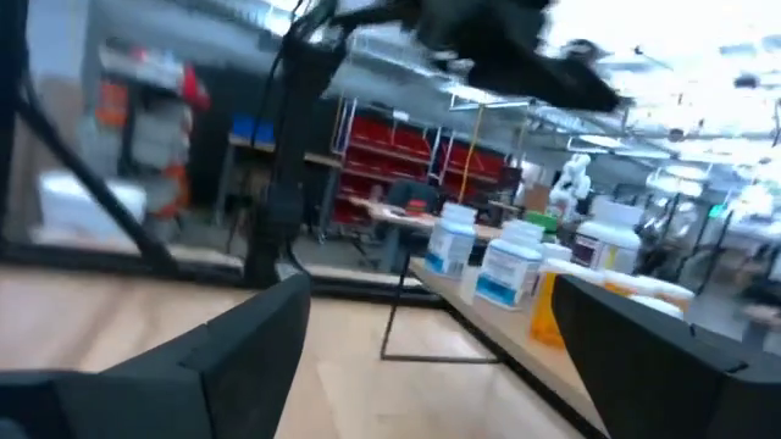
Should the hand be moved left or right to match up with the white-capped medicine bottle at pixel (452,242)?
right
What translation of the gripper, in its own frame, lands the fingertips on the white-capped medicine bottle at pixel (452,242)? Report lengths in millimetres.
56 right; 124 down; 317 forward
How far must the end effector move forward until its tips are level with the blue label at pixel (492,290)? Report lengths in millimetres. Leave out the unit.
249
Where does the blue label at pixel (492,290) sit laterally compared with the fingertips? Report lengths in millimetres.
89 right
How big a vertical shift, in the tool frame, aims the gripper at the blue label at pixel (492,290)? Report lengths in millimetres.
147 down
